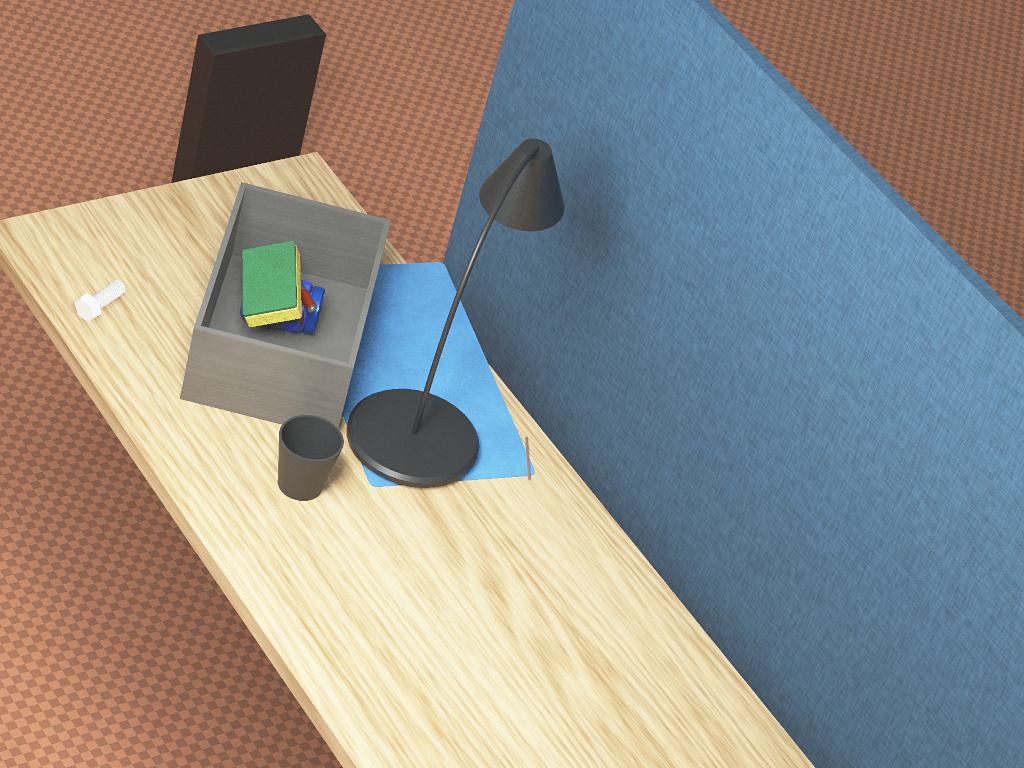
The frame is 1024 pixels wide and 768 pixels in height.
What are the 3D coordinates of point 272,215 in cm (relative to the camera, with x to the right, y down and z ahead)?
(-31.2, -22.0, 363.1)

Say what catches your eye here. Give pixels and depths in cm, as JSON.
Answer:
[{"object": "cup", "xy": [307, 455], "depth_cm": 340.6}, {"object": "battery", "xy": [307, 299], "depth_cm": 352.5}]

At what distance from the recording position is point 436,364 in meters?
3.418

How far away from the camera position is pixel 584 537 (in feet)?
11.302

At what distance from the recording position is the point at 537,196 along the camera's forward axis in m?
3.512

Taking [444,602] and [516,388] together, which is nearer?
[444,602]

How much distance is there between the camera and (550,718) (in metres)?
3.214

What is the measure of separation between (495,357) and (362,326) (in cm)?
74.3

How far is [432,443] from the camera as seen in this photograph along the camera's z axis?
3.480m

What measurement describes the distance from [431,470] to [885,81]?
2.670 metres

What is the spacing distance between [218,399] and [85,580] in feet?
3.170

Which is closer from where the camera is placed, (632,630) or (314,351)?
(632,630)

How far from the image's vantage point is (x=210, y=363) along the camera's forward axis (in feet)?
11.216

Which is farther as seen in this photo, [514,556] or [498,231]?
[498,231]

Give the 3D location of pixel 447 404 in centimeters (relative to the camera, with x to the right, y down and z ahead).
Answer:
(-8.2, 2.6, 353.9)

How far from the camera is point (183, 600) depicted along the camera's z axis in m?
4.344

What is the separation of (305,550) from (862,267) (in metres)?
0.766

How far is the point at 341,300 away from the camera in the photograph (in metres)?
3.664
